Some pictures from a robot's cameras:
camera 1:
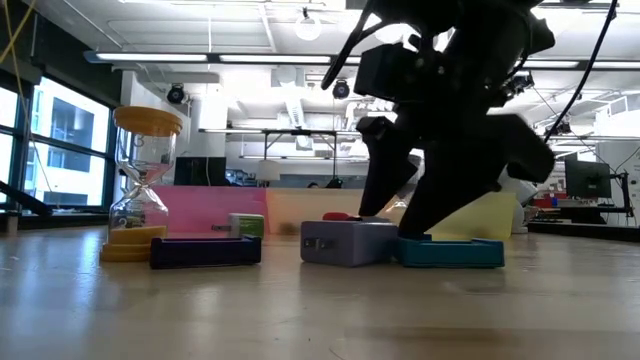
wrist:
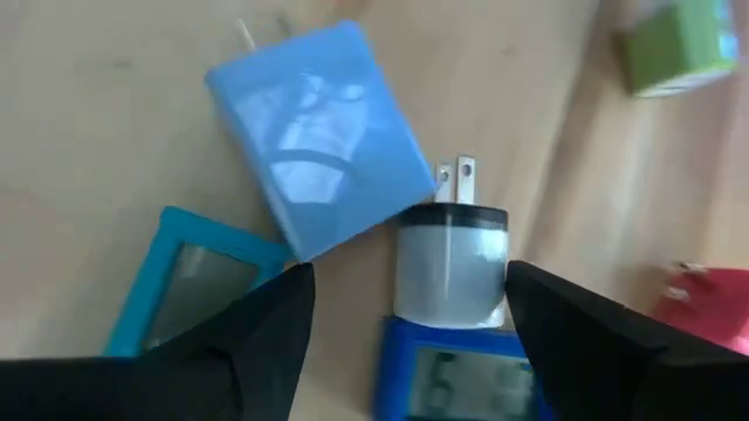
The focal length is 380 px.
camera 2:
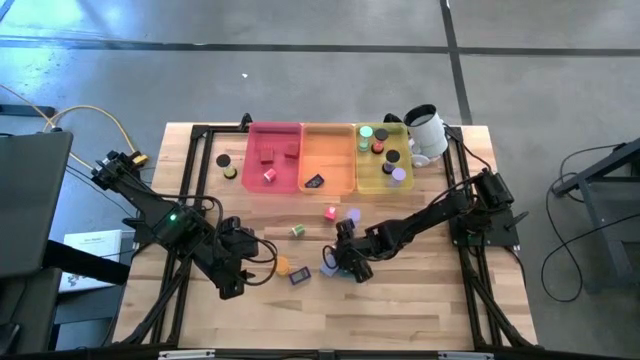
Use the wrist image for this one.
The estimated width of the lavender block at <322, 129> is 4.4 cm.
